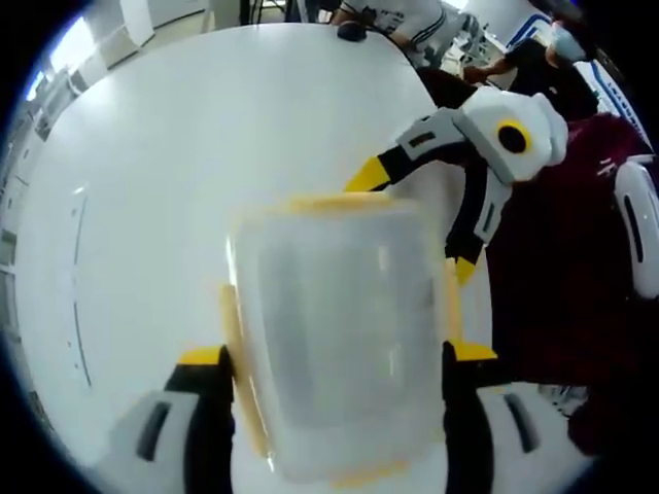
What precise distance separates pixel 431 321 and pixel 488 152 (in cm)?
17.5

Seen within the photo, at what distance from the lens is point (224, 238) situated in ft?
0.610

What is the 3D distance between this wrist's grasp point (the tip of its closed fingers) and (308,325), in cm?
6.6

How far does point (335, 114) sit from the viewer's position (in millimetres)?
240

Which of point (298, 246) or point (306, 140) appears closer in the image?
point (298, 246)

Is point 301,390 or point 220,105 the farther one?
point 220,105

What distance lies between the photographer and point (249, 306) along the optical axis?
0.583 feet

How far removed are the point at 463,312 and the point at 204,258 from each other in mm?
286

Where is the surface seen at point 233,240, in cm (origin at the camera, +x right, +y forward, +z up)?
(-9.4, 18.7, 0.5)

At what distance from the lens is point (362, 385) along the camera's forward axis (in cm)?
17.9

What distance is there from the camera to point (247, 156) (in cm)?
20.7

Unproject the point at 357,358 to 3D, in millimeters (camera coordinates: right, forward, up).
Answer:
(23, 184, -106)

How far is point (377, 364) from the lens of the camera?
18.6 centimetres

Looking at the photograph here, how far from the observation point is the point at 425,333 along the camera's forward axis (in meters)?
0.202

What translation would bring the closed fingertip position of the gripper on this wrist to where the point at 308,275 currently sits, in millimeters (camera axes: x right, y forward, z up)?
(-20, 69, 24)

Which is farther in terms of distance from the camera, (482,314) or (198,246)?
(482,314)

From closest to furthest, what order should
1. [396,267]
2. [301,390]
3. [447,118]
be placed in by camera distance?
[447,118]
[301,390]
[396,267]

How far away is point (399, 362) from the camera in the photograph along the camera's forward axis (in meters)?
0.190

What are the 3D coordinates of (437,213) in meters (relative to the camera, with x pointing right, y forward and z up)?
(0.122, 0.235, 0.038)

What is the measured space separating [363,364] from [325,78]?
1.232 ft

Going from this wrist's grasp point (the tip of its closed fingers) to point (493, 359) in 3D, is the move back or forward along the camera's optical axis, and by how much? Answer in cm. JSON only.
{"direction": "back", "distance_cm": 6.0}

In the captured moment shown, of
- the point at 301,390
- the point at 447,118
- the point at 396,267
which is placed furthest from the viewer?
the point at 396,267

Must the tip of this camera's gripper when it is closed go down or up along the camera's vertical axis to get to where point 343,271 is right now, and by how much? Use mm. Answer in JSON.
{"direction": "up", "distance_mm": 27}

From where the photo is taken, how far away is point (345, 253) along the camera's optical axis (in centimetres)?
20.4

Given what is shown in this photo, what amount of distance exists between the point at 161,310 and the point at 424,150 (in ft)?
0.902

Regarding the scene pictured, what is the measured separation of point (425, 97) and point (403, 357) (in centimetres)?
40.0

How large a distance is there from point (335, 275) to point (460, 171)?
23.6 centimetres
